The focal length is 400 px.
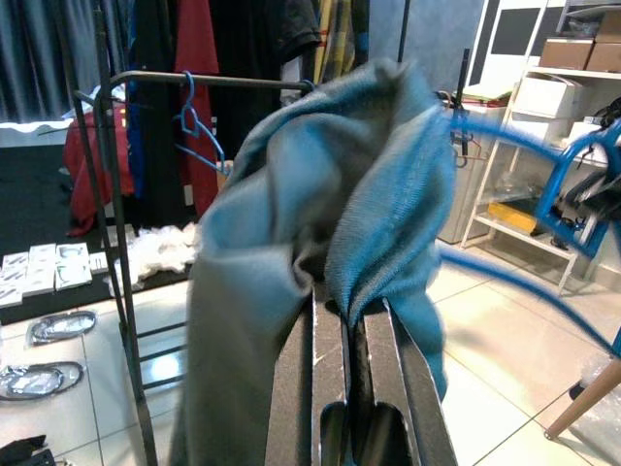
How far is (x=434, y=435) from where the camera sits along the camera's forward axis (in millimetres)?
63

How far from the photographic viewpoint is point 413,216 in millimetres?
94

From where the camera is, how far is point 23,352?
113.5cm

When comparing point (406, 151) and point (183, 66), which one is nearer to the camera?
point (406, 151)

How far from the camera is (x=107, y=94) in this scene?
2.366 ft

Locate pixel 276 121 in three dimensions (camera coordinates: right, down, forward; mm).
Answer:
(-12, -37, 133)

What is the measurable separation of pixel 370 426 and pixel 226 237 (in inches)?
2.89

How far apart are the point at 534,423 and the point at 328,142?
1363mm

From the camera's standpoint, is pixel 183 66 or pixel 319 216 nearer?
pixel 319 216

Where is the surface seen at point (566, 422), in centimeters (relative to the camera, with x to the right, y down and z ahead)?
(71.1, 54.2, 109.0)

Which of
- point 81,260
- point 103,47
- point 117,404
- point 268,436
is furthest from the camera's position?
point 81,260

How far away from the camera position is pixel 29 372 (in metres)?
1.077

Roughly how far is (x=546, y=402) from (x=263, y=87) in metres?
1.265

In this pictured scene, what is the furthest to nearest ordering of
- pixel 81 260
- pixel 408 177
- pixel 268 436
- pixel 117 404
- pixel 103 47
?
pixel 81 260, pixel 117 404, pixel 103 47, pixel 408 177, pixel 268 436

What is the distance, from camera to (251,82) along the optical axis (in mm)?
871

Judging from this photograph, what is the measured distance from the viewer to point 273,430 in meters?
0.063

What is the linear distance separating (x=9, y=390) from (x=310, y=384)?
130.1 cm

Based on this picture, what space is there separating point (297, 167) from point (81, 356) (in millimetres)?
1287

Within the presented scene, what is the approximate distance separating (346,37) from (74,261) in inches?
50.25

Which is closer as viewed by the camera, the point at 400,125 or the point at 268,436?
the point at 268,436

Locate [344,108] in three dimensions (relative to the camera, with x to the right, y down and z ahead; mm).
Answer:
(10, -39, 125)

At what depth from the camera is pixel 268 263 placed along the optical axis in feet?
0.328

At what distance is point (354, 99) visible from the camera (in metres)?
0.123
